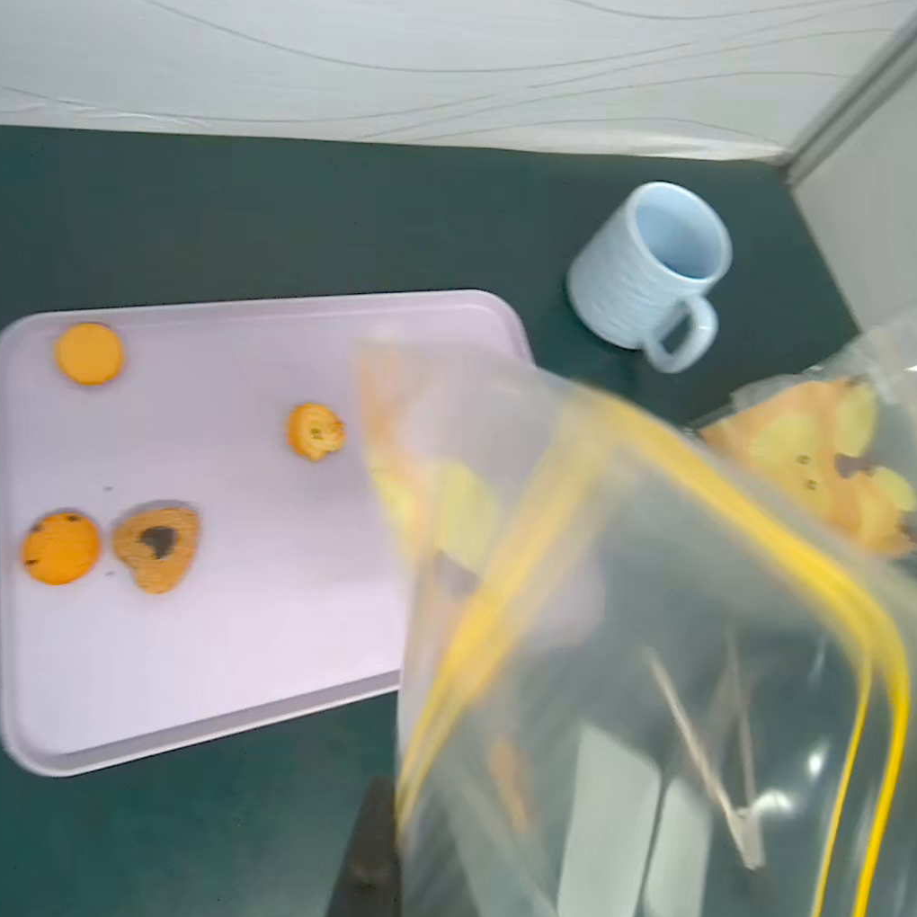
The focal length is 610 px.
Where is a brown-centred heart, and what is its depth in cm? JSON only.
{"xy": [155, 546], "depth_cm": 36.9}
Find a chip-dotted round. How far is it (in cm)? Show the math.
Pixel: (61, 547)
Endpoints: (36, 523), (85, 573)
Apparent size = sqrt((85 - 36)^2 + (573 - 523)^2) = 70 px
Actual size: about 4.0 cm
Distance = focal length * actual size / apparent size = 610 * 4.0 / 70 = 34.9 cm
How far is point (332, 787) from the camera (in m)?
0.36
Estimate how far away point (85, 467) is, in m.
0.38
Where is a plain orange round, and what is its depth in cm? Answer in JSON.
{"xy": [88, 352], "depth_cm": 40.4}
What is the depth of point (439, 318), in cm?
49.1
